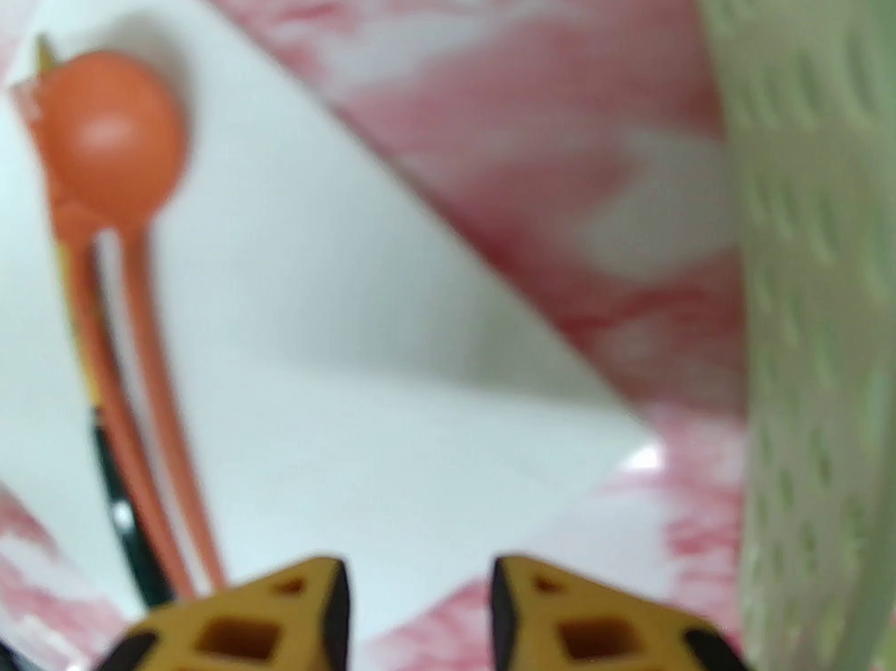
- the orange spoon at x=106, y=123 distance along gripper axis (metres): 0.060
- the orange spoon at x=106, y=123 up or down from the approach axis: up
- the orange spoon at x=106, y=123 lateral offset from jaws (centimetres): 7.0 left
